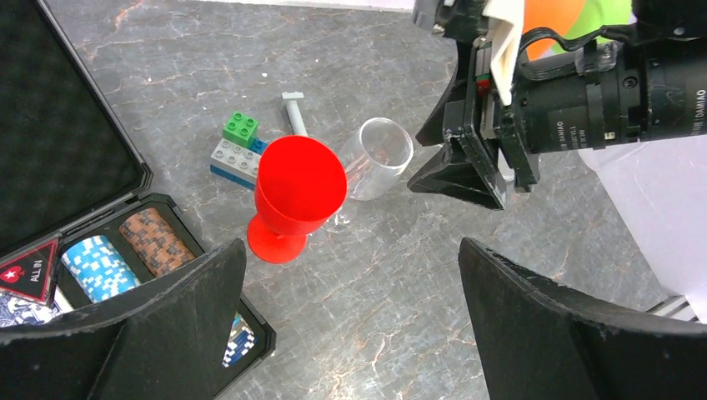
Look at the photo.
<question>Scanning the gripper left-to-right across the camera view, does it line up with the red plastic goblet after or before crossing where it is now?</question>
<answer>before</answer>
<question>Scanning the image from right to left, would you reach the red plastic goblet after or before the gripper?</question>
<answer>after</answer>
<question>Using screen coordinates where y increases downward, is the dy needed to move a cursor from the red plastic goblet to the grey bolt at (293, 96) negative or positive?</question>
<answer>negative</answer>
